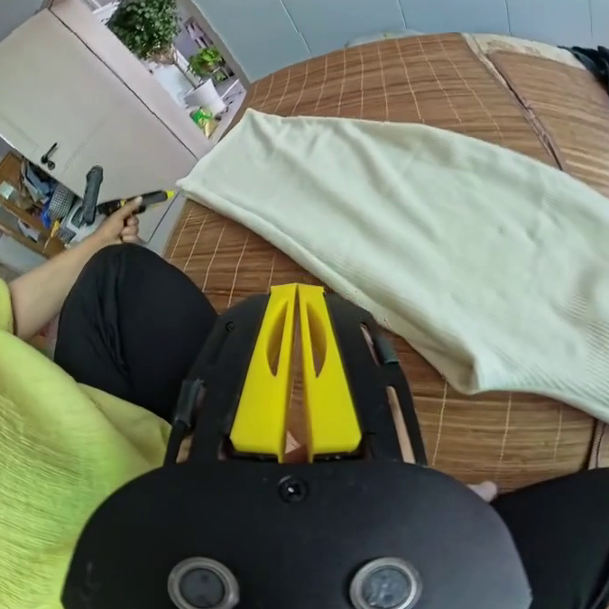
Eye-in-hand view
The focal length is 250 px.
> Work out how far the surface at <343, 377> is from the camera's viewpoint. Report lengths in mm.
76 mm or so.
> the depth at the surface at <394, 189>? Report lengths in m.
0.298 m or so.
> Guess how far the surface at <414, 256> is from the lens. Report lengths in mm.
It's 260 mm away.
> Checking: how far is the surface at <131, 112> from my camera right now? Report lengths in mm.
Depth: 1195 mm.
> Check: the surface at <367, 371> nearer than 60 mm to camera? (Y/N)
N
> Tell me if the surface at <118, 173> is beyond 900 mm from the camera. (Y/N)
Y
